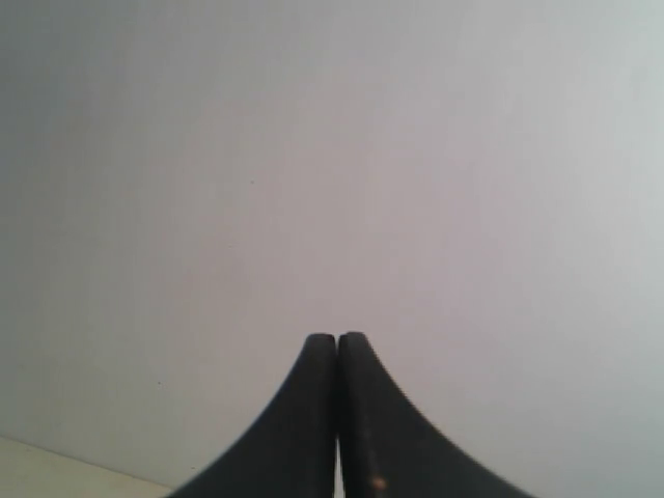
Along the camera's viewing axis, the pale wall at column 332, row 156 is seven hundred sixty-one millimetres out.
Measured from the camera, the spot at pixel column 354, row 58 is seven hundred thirty-six millimetres away.
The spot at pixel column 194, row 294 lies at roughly eight hundred seventeen millimetres from the camera.
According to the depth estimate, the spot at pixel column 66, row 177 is eight hundred four millimetres from the camera.
